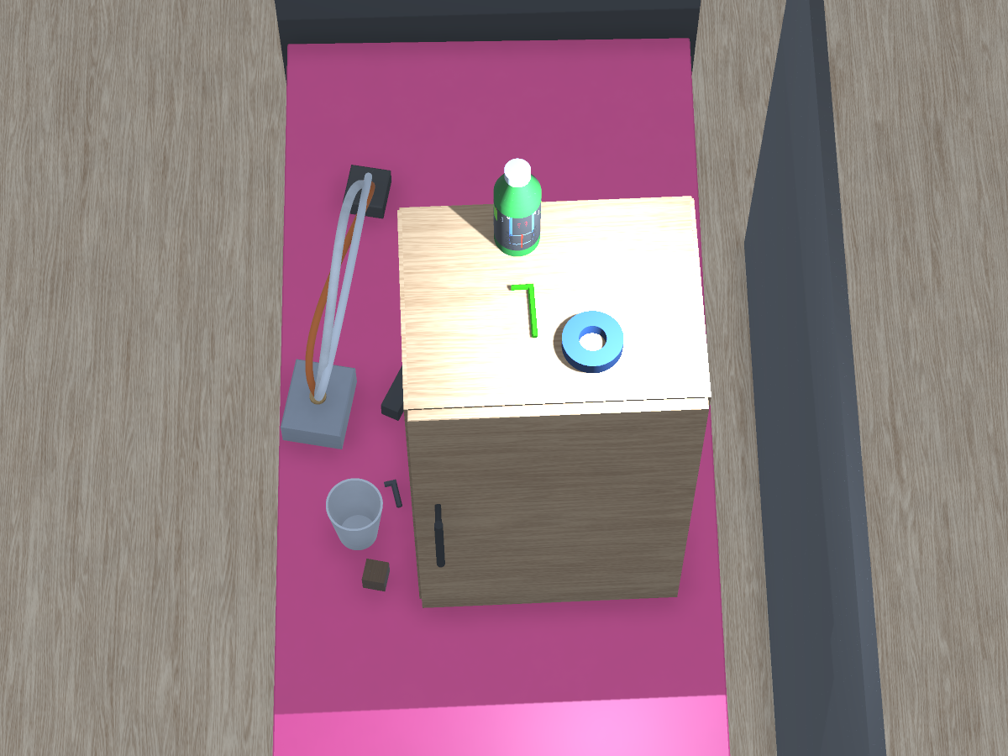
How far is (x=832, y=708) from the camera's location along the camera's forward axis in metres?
3.46

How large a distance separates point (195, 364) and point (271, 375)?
13.2 centimetres

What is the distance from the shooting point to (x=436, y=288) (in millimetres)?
3034

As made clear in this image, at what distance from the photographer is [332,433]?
3.57 metres

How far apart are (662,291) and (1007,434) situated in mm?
1509

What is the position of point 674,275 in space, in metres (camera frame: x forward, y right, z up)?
(3.041, 0.198, 0.119)

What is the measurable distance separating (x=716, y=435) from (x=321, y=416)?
1.00m

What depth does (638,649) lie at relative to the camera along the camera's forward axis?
11.447 ft

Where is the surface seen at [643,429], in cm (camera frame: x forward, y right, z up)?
(301.3, 16.0, -6.0)

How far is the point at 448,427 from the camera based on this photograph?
117.47 inches

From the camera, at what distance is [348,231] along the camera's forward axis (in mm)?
3604

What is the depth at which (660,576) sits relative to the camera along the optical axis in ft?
11.30

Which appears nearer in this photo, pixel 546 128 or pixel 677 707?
pixel 677 707

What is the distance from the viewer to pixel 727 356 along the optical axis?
443.8 cm

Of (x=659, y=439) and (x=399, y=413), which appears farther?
(x=399, y=413)

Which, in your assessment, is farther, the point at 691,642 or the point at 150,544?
the point at 150,544

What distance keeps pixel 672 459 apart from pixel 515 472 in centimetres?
18.7
